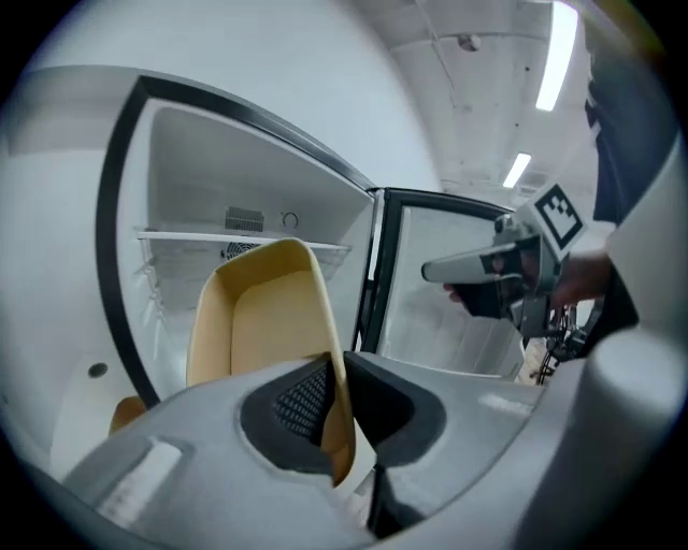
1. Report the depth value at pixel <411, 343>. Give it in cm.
33 cm
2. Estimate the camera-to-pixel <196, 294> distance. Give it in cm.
27 cm
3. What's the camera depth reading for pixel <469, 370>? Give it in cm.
29 cm
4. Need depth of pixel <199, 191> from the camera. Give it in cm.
23 cm
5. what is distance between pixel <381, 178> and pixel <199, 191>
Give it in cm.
93 cm
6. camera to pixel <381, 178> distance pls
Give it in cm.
90 cm
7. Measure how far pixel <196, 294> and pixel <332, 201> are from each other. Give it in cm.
36 cm
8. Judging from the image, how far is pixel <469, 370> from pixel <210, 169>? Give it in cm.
64 cm
